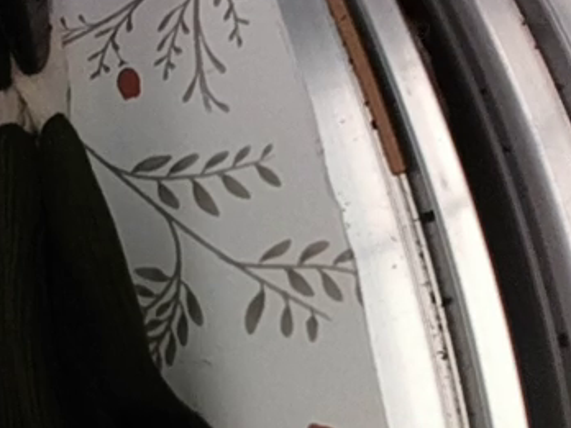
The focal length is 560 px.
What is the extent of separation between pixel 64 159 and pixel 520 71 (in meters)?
0.10

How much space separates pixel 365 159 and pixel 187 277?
43 millimetres

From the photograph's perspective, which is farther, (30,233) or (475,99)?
(475,99)

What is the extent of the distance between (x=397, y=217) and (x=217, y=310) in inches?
1.58

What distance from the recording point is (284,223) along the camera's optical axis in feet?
0.36

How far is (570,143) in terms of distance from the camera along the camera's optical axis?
111mm

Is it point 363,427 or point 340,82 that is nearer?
point 363,427

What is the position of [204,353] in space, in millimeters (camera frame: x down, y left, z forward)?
(27, 16, 106)

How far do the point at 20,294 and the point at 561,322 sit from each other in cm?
11.6

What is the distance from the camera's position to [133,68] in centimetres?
12.3

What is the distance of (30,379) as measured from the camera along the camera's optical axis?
0.10 m

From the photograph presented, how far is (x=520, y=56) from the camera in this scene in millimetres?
116

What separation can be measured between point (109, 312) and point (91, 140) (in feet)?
0.13

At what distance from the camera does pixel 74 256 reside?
10.8 centimetres

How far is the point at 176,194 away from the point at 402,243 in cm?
4.7

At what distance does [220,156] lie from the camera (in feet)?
0.38

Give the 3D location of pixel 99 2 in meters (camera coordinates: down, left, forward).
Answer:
(-0.054, 0.045, 0.129)

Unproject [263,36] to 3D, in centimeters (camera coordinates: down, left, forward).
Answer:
(-4.0, 0.4, 12.2)

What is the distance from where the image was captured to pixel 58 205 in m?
0.11

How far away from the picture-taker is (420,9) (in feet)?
0.44
